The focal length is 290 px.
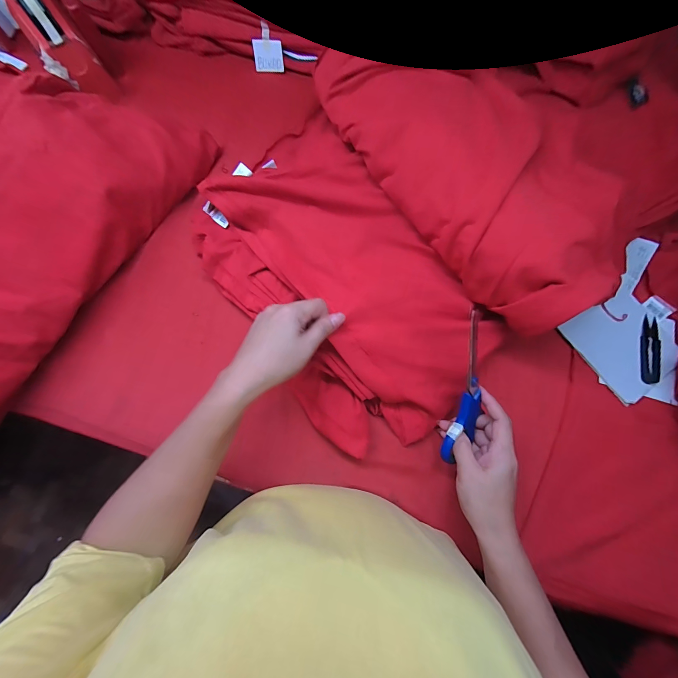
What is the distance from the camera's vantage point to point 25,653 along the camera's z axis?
0.165 m

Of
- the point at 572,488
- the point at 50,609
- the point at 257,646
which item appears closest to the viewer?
the point at 257,646

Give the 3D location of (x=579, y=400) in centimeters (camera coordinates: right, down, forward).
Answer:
(31.9, 8.1, 39.1)

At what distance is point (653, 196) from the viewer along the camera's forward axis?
42.5cm

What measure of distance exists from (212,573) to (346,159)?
0.482 metres

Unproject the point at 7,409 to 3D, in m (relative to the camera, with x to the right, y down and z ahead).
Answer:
(-0.415, 0.088, 0.369)

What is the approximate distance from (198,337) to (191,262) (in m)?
0.119

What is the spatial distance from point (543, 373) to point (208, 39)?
792 mm

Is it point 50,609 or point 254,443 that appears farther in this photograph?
point 254,443

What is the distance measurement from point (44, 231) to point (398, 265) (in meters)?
0.456

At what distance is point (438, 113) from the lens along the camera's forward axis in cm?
34.0

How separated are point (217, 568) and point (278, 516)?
2.86 inches

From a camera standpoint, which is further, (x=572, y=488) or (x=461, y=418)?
(x=572, y=488)

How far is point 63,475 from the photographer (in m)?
1.127

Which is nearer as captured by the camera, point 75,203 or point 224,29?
point 75,203

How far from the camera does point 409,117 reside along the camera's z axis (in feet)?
1.137

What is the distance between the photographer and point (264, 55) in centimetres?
52.6

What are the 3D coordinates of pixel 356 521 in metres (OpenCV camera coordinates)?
(0.015, 0.160, 0.259)

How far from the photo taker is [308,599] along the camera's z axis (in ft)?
0.572

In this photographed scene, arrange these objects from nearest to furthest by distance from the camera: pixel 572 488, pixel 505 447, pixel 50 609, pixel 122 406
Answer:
pixel 50 609 → pixel 505 447 → pixel 572 488 → pixel 122 406

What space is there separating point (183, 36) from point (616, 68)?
71.2cm

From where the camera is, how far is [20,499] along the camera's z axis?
3.416ft

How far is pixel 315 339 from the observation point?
29.2 cm
